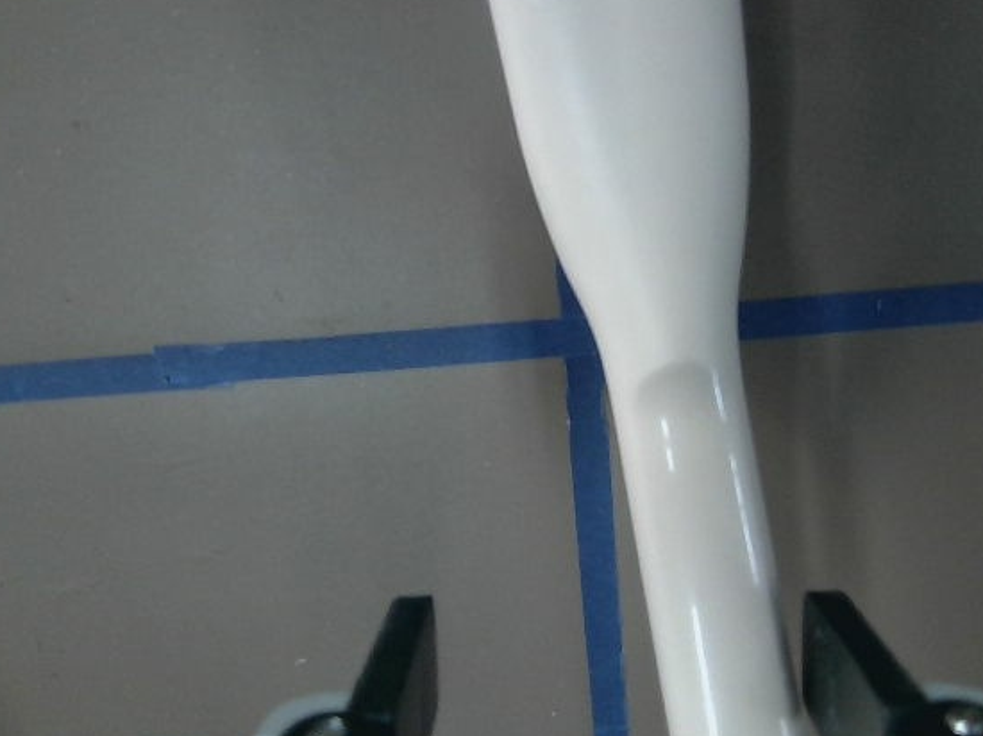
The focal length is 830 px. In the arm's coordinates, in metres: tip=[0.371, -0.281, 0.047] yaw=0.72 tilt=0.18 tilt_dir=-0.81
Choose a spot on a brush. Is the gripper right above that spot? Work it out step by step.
Brush: at (687, 493)
Spot straight below the gripper: (601, 503)
Error right in the image ≈ 0.010 m
Error up in the image ≈ 0.035 m
Image right, in the arm's axes = (cos(yaw), sin(yaw)) = (cos(0.72), sin(0.72)) = (0.752, 0.659)
Image up, in the arm's axes = (-sin(yaw), cos(yaw)) = (-0.659, 0.752)
Move = error right × image right + error up × image up = 0.010 × (0.752, 0.659) + 0.035 × (-0.659, 0.752) = (-0.016, 0.033) m
Goal = tip + move = (0.371, -0.281) + (-0.016, 0.033) = (0.355, -0.248) m
Length of the move = √((-0.016)² + 0.033²) = 0.037 m
Lined up (within 0.02 m)? 0.037 ≥ 0.02, so no
